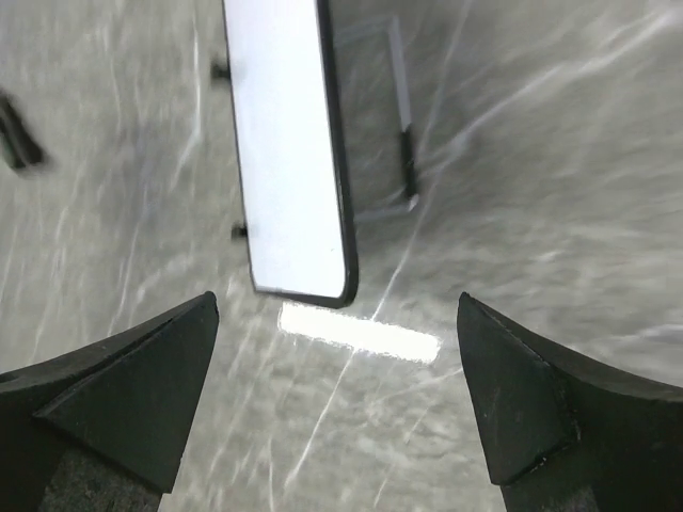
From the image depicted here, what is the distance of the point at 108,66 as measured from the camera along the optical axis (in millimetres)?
476

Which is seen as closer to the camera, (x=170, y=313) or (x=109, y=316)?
(x=170, y=313)

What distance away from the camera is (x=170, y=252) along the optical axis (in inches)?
17.74

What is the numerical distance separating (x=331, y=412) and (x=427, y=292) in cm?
14.3

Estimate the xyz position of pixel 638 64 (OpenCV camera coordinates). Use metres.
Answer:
(0.181, -0.119, 0.260)

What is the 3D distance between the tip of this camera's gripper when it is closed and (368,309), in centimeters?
20.7

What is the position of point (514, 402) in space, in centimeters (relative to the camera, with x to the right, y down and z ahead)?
(3.8, 3.4, 9.6)

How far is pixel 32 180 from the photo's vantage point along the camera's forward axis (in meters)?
0.56

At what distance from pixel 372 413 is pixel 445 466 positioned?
0.07 meters

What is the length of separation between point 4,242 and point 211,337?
64.1 centimetres

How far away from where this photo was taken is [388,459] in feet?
1.16

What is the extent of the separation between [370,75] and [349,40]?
37mm

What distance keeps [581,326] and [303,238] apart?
0.20 meters

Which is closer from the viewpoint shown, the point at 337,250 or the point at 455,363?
the point at 337,250

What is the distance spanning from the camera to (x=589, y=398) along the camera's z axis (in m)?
0.07

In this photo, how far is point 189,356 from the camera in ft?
0.41

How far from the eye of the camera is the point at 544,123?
28.6 cm

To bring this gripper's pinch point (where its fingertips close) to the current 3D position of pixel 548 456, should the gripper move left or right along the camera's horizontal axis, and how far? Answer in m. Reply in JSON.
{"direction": "right", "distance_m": 0.043}

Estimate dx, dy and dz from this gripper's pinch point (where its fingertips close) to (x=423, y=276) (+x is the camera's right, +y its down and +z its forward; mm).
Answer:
(63, 0, 181)

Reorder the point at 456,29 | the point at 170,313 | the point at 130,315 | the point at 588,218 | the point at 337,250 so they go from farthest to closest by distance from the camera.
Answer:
the point at 130,315
the point at 456,29
the point at 588,218
the point at 337,250
the point at 170,313

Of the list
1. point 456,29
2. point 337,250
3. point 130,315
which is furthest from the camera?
point 130,315

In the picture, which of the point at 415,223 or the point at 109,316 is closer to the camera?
the point at 415,223

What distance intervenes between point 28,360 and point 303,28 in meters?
0.64

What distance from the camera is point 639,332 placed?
269 mm

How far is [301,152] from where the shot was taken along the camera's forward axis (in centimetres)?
22.1

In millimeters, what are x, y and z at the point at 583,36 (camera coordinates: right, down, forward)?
(153, -143, 273)

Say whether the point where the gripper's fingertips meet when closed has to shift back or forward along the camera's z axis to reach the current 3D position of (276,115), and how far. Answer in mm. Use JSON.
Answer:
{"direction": "forward", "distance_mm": 104}
